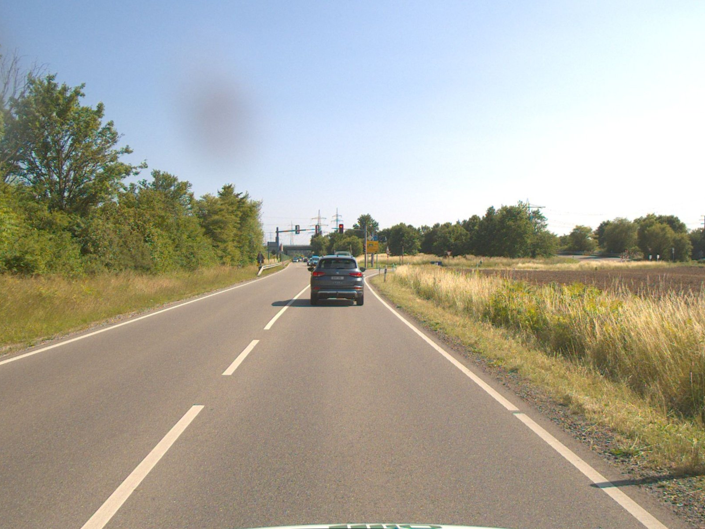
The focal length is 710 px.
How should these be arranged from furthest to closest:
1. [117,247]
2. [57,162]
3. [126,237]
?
1. [126,237]
2. [117,247]
3. [57,162]

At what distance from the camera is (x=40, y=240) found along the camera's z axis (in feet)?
71.3

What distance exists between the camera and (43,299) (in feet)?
55.8

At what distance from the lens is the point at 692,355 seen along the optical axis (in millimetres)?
8868

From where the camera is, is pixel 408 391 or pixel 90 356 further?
pixel 90 356

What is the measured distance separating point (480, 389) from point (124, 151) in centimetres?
2280

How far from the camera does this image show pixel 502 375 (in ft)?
31.7

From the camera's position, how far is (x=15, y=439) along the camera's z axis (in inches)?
234

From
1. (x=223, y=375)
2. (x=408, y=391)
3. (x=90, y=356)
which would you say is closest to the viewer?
(x=408, y=391)

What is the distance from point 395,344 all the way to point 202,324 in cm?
531

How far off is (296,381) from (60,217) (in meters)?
19.3

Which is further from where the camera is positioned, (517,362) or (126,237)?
(126,237)

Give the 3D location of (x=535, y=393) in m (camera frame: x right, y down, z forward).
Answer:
(2.12, 1.42, 8.26)

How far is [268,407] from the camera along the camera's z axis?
23.9 ft

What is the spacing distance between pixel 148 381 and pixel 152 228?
27.7 meters

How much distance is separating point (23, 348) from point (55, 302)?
7189 mm

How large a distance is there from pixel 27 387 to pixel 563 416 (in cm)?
609

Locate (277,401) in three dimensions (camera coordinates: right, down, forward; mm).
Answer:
(-813, 1409, 7689)

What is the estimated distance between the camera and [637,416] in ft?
23.0

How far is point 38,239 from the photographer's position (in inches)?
863

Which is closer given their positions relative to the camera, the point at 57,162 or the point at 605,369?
the point at 605,369

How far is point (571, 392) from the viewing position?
7788mm

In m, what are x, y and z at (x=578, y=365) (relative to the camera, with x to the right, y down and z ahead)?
(3.44, 1.47, 10.85)
